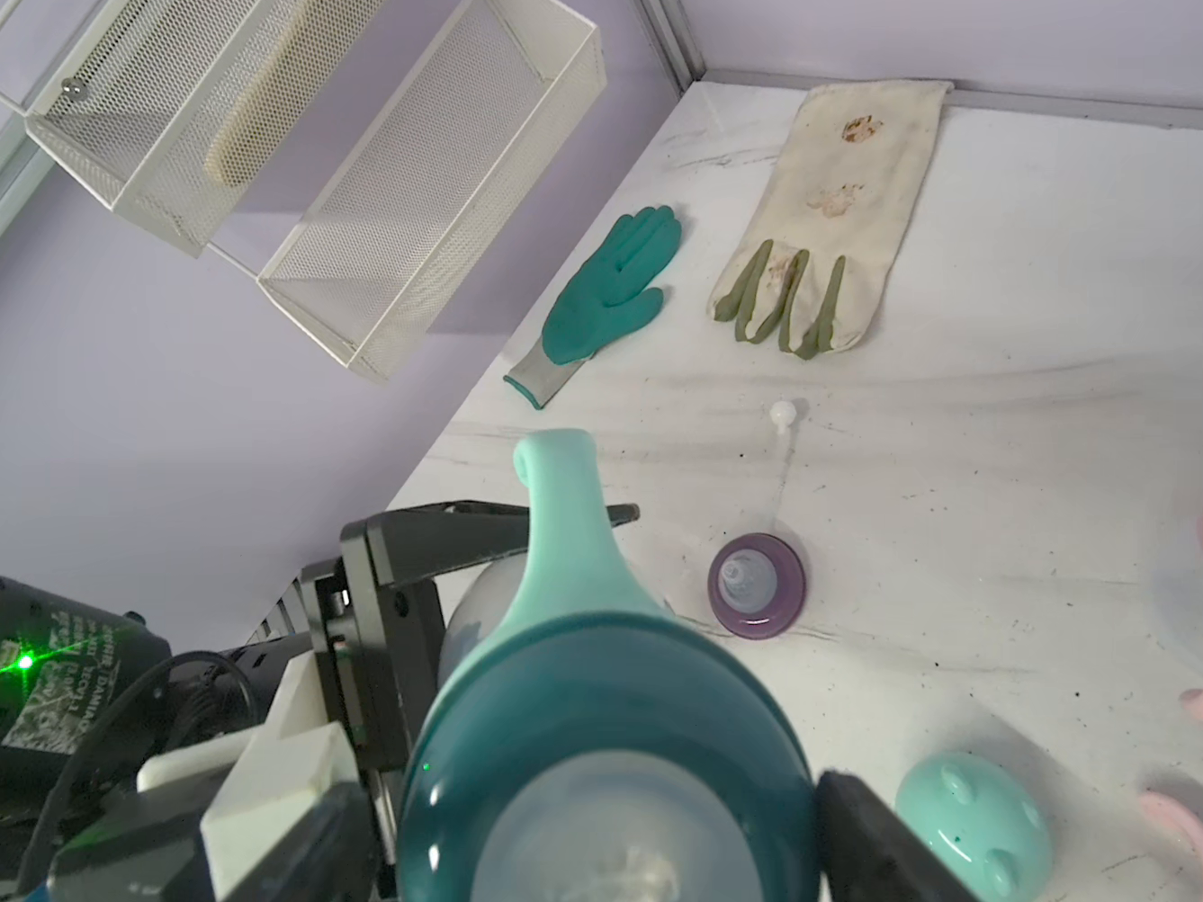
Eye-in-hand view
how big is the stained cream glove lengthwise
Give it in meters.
0.247

